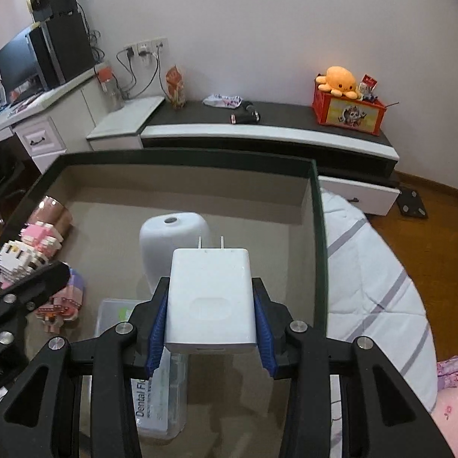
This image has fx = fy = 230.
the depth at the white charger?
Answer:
Around 9.8 centimeters
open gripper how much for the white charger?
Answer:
Around 3.7 centimeters
